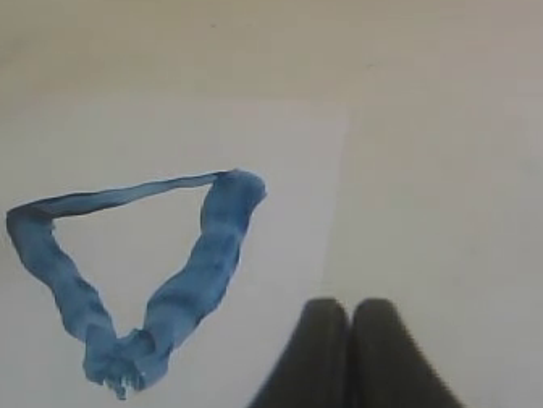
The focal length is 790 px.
Q1. depth of the blue triangle @ (134,264)
I need it in inches.
A1. Around 14.5 in.

Q2. depth of the surface at (251,353)
I need it in inches.
A2. Around 12.7 in.

Q3. depth of the surface at (433,258)
I need it in inches.
A3. Around 14.1 in.

Q4. depth of the surface at (275,352)
I need it in inches.
A4. Around 12.7 in.

Q5. depth of the surface at (244,232)
I need it in inches.
A5. Around 15.0 in.

Q6. depth of the surface at (513,54)
I need it in inches.
A6. Around 19.6 in.

